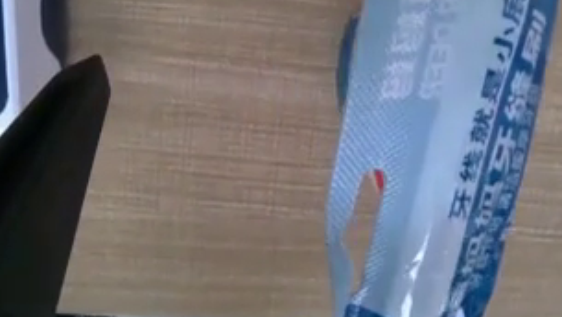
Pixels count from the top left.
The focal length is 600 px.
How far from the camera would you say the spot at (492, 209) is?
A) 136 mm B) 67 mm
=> A) 136 mm
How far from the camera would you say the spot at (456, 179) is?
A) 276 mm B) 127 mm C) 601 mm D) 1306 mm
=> B) 127 mm
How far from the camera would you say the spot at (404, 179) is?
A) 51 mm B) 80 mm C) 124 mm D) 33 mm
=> C) 124 mm
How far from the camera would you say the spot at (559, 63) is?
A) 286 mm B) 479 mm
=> A) 286 mm
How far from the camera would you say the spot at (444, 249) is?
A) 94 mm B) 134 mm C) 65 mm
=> B) 134 mm
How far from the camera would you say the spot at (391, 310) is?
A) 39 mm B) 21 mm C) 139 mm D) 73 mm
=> C) 139 mm
